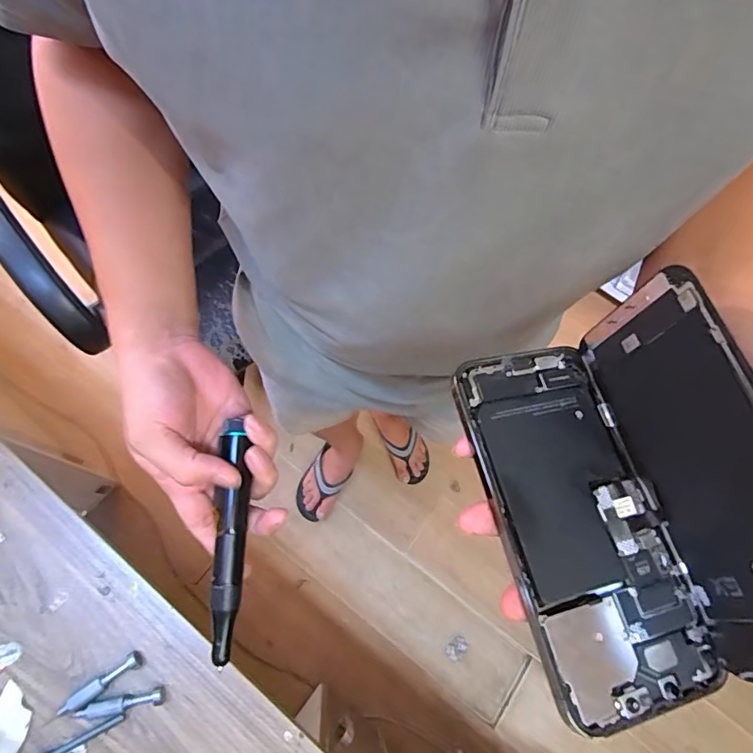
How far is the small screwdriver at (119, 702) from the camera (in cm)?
51.0
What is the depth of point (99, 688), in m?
0.508
